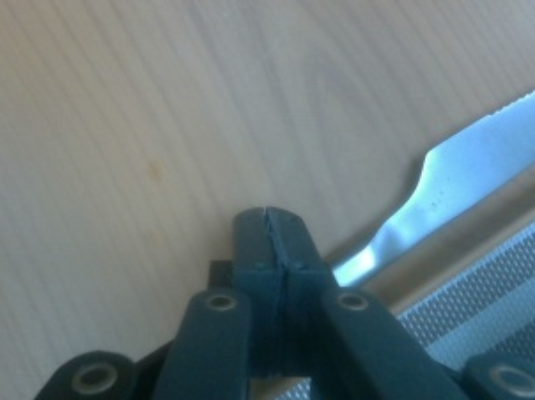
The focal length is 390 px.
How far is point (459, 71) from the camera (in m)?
0.12
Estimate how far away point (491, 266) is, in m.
0.10
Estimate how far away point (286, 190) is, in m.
0.12
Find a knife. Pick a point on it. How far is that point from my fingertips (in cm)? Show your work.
Where the fingertips would meet: pixel (260, 234), depth ~ 11.2 cm
Knife: pixel (489, 153), depth ~ 12.3 cm
Ahead = object depth - fingertip depth = 12.3 - 11.2 = 1.1 cm
Right of the fingertips ~ 7.5 cm
Down from the fingertips ~ -2.5 cm
Straight-line distance = sqrt(ahead**2 + right**2 + down**2) = sqrt(1.1**2 + 7.5**2 + (-2.5)**2) = 8.0 cm
